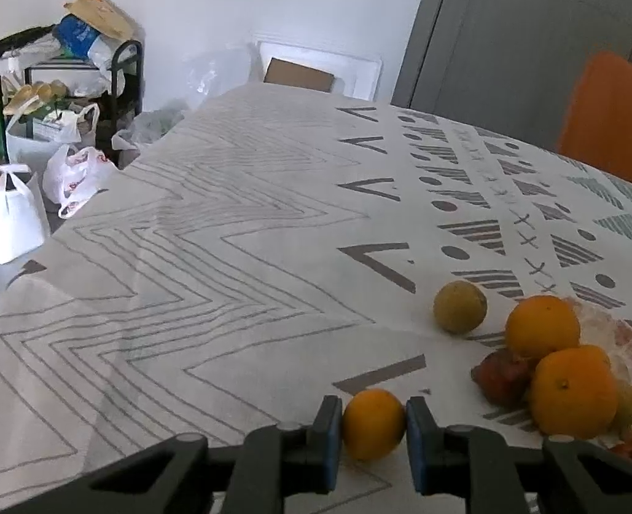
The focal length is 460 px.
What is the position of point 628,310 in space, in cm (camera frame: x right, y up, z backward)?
(21.6, -3.4, -26.4)

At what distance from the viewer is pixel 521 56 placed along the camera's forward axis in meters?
1.462

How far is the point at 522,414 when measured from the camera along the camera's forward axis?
0.185 meters

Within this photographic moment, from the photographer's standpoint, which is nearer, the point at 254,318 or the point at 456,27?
the point at 254,318

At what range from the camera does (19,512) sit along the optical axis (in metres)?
0.057

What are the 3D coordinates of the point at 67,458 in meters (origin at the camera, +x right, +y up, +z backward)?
(-0.092, -0.068, -0.135)

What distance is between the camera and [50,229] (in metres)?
1.328

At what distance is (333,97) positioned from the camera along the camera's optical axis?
0.490m

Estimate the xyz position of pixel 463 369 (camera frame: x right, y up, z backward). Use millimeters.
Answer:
(69, -53, -202)

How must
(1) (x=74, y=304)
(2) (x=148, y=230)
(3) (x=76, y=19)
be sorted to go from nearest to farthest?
(1) (x=74, y=304) → (2) (x=148, y=230) → (3) (x=76, y=19)

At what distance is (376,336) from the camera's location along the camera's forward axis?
0.688ft

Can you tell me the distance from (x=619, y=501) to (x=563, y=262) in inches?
10.80

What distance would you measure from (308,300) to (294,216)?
0.236ft

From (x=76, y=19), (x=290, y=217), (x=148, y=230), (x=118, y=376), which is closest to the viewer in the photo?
(x=118, y=376)

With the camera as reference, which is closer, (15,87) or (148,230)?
(148,230)

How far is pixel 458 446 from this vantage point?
0.316 feet

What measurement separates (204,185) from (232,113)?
144 mm

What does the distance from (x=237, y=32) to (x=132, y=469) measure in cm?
173.5

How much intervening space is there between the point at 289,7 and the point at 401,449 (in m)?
1.652

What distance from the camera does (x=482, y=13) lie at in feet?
4.592

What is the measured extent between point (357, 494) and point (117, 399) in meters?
0.097

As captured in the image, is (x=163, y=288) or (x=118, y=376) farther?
(x=163, y=288)

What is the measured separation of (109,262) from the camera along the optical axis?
0.220 meters
